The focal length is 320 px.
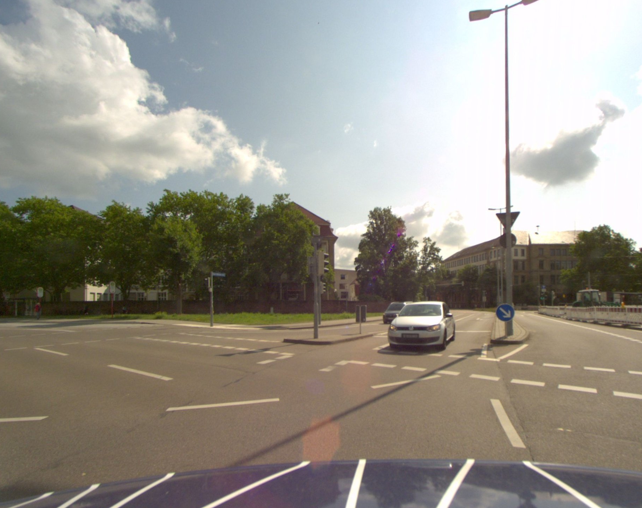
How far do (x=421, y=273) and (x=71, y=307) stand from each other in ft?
199

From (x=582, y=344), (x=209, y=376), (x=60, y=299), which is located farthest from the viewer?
(x=60, y=299)

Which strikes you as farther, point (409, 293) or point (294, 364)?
point (409, 293)

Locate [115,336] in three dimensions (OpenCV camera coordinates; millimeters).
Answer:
(-9691, 4050, 16417)

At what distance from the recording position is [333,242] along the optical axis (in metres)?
67.3

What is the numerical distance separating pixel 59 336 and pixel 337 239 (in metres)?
53.4

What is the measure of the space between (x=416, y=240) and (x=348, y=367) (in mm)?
64555

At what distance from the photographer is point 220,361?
8.83 m

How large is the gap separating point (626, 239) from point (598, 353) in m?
86.4

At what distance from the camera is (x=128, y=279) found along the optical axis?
48.5m

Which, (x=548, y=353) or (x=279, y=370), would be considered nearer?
(x=279, y=370)

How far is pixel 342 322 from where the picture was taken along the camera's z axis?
26.6 metres

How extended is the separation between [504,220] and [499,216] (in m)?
0.23

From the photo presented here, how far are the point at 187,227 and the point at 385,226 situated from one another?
42.0 m

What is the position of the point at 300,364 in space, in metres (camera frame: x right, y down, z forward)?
(-0.46, 2.76, 7.82)

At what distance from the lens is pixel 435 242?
6355cm

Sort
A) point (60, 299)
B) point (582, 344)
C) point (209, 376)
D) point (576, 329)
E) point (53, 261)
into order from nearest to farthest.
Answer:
point (209, 376) < point (582, 344) < point (576, 329) < point (53, 261) < point (60, 299)

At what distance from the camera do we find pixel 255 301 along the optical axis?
5205 cm

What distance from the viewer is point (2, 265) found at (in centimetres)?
5490

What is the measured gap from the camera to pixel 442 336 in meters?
8.67

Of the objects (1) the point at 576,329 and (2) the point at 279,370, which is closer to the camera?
(2) the point at 279,370

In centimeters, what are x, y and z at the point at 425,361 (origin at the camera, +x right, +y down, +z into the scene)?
(267, 268, 751)

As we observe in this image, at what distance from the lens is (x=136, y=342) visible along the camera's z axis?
45.4ft
